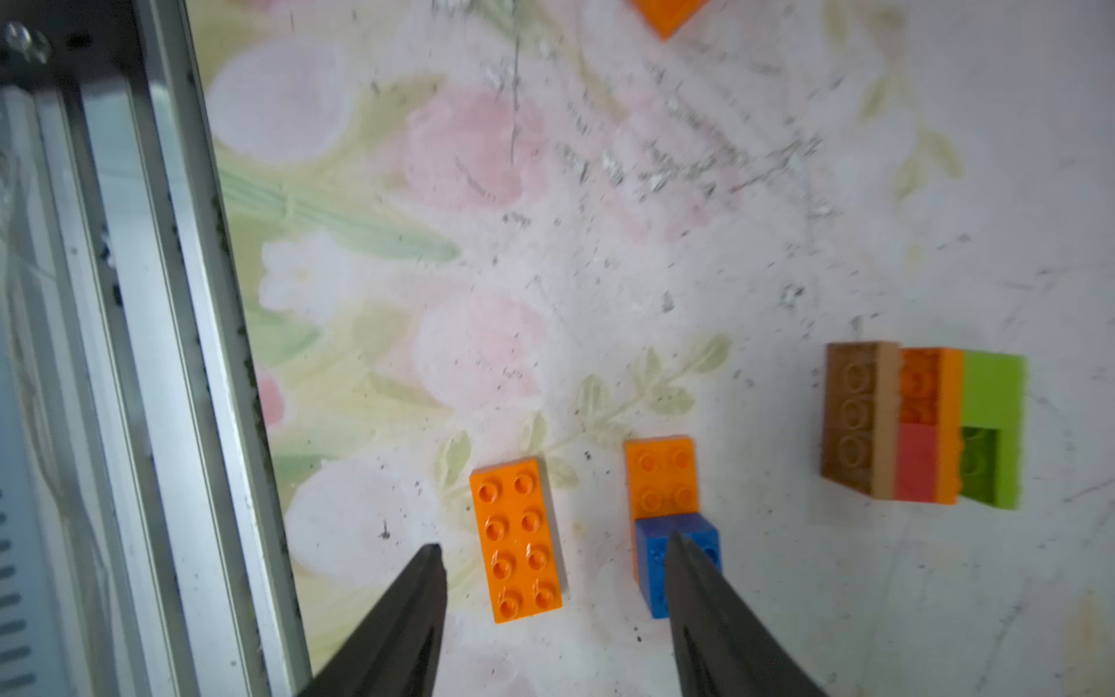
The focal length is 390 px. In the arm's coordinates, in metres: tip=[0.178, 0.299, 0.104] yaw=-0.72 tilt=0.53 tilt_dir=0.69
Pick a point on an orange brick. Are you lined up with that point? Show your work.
Orange brick: pixel (513, 521)
Going straight down, the gripper lands at: (536, 469)
Error right in the image ≈ -0.010 m
Error up in the image ≈ -0.022 m
Image right, in the arm's axes = (cos(yaw), sin(yaw)) = (cos(-0.72), sin(-0.72)) = (0.752, -0.659)
Image up, in the arm's axes = (-sin(yaw), cos(yaw)) = (0.659, 0.752)
Move = error right * image right + error up * image up = -0.010 * (0.752, -0.659) + (-0.022) * (0.659, 0.752) = (-0.022, -0.010) m
Target = tip + move = (0.178, 0.299) + (-0.022, -0.010) = (0.156, 0.289) m
Length of the move = sqrt((-0.022)^2 + (-0.010)^2) = 0.024 m
Lined up (within 0.02 m)? 0.024 >= 0.02, so no
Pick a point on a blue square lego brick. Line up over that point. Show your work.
Blue square lego brick: pixel (652, 528)
Going straight down, the gripper lands at: (536, 469)
Error right in the image ≈ 0.051 m
Error up in the image ≈ -0.022 m
Image right, in the arm's axes = (cos(yaw), sin(yaw)) = (cos(-0.72), sin(-0.72)) = (0.752, -0.659)
Image up, in the arm's axes = (-sin(yaw), cos(yaw)) = (0.659, 0.752)
Move = error right * image right + error up * image up = 0.051 * (0.752, -0.659) + (-0.022) * (0.659, 0.752) = (0.024, -0.050) m
Target = tip + move = (0.178, 0.299) + (0.024, -0.050) = (0.202, 0.249) m
Length of the move = sqrt(0.024^2 + (-0.050)^2) = 0.055 m
Lined up before moving (within 0.02 m)? 0.055 >= 0.02, so no
